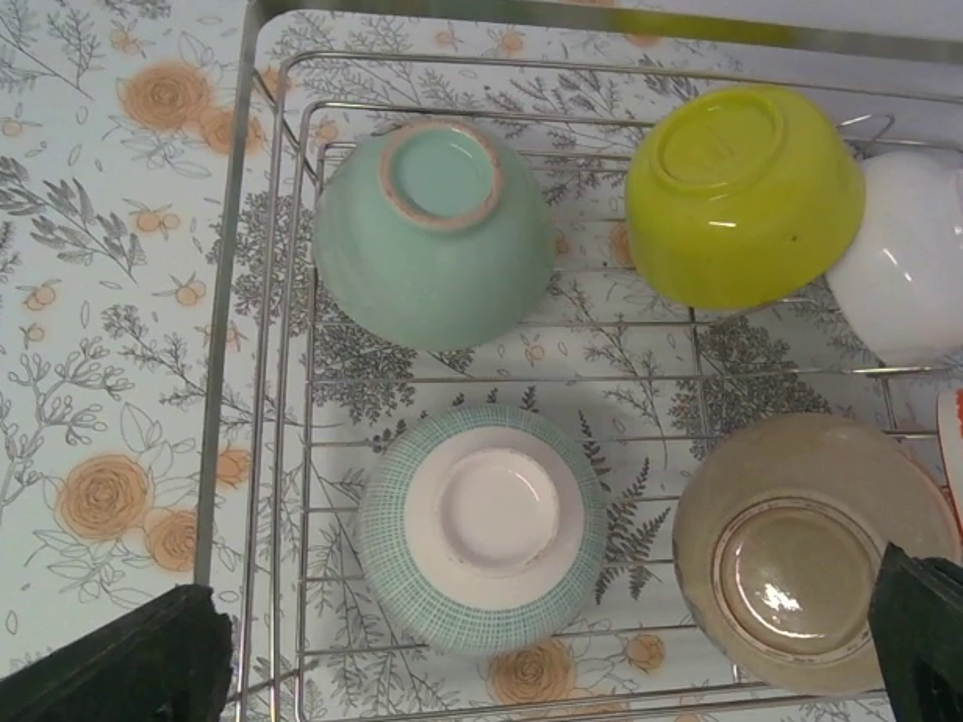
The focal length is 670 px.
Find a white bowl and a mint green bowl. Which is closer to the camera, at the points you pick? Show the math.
White bowl: pixel (920, 274), depth: about 29.9 cm
Mint green bowl: pixel (469, 629), depth: about 26.1 cm
Depths: 26.1 < 29.9
Answer: mint green bowl
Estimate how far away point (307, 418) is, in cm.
33.3
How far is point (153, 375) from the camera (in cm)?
32.7
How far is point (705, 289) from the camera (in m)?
0.30
